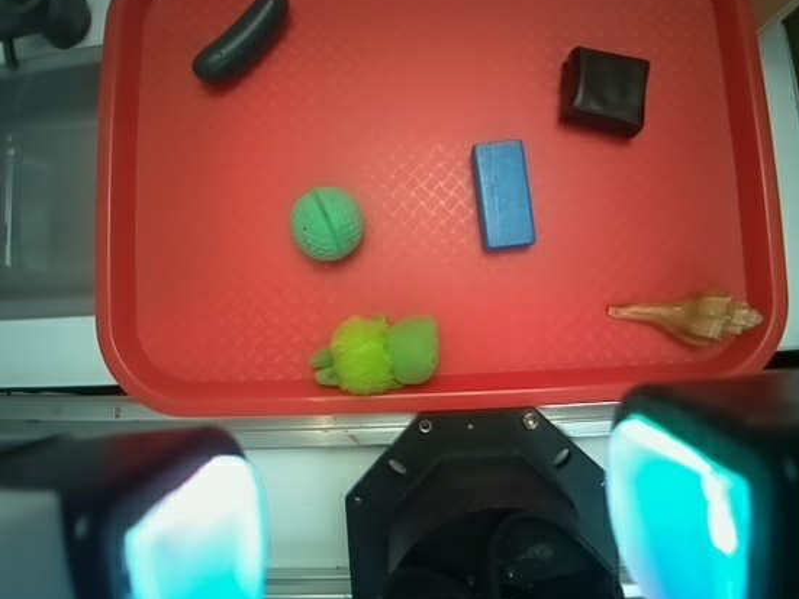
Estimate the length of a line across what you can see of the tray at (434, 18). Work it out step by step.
True size ≈ 40.3 cm
Edge pixels: (99, 174), (775, 174)
Size in the image = 775 − 99 = 676 px
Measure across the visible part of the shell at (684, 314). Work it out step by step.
True size ≈ 2.7 cm
Edge pixels: (682, 298), (689, 343)
Size in the image = √((689 − 682)² + (343 − 298)²) = 46 px
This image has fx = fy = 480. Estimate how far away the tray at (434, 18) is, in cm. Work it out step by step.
Depth = focal length × true size ÷ size in the image = 480 × 40.3 ÷ 676 = 28.6 cm
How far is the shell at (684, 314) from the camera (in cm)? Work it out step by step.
Depth = focal length × true size ÷ size in the image = 480 × 2.7 ÷ 46 = 28.2 cm
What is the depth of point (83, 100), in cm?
29.0
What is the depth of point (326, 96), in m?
0.29
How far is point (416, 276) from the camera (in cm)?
28.8
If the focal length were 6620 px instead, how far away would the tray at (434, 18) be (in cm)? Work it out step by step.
Depth = focal length × true size ÷ size in the image = 6620 × 40.3 ÷ 676 = 394.7 cm
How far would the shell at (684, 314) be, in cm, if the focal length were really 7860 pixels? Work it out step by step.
Depth = focal length × true size ÷ size in the image = 7860 × 2.7 ÷ 46 = 461.3 cm
